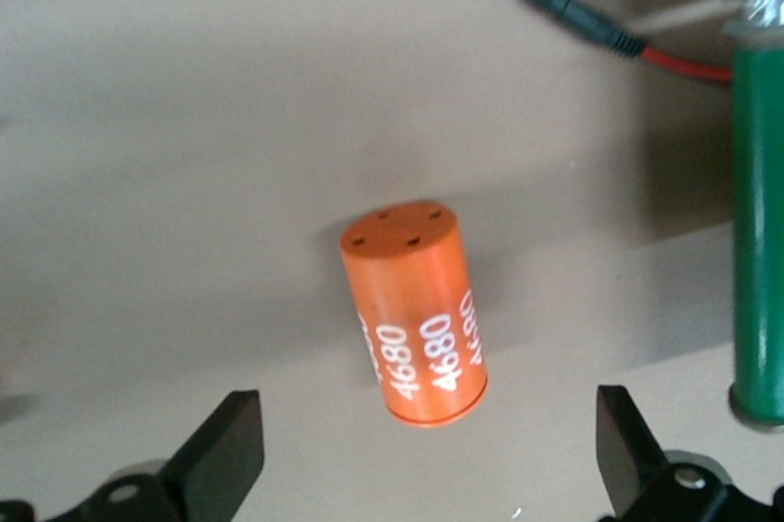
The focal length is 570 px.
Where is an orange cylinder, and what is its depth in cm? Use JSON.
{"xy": [402, 252], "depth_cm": 19.9}
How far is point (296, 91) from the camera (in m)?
0.210
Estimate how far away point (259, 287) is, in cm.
23.8
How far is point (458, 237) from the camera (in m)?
0.214
